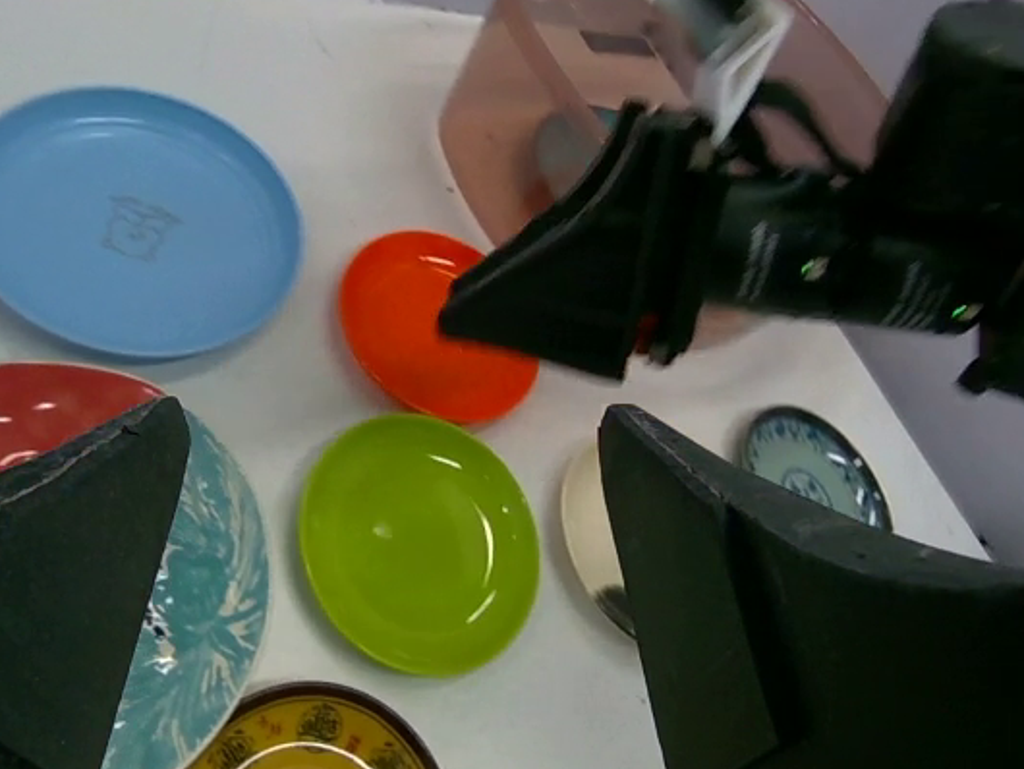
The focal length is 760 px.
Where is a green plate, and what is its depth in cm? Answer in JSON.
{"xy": [416, 524], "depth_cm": 44.9}
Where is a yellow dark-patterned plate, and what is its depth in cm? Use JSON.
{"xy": [296, 737], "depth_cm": 36.6}
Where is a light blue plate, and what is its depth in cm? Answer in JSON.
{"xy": [118, 215], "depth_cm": 47.0}
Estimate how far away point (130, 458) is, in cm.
12.3
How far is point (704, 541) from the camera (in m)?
0.095
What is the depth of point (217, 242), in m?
0.490
